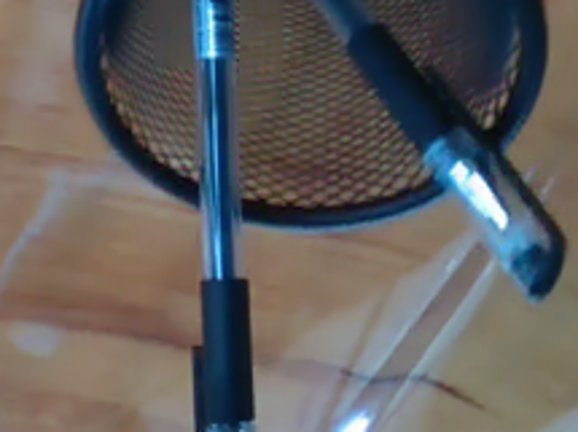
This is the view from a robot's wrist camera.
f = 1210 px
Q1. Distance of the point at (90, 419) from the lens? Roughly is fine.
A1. Approximately 466 millimeters.

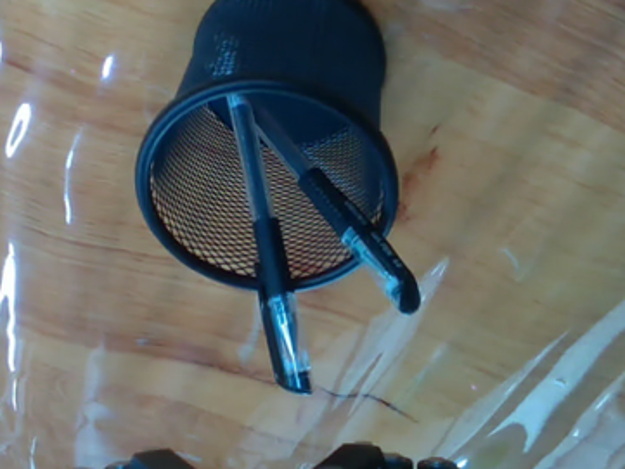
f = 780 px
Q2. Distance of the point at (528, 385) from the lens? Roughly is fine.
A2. Approximately 457 millimeters.

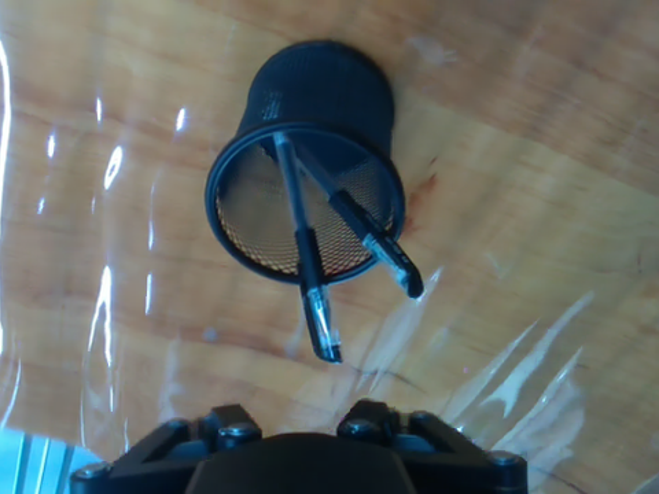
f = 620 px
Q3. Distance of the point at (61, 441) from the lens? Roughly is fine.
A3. Approximately 569 millimeters.

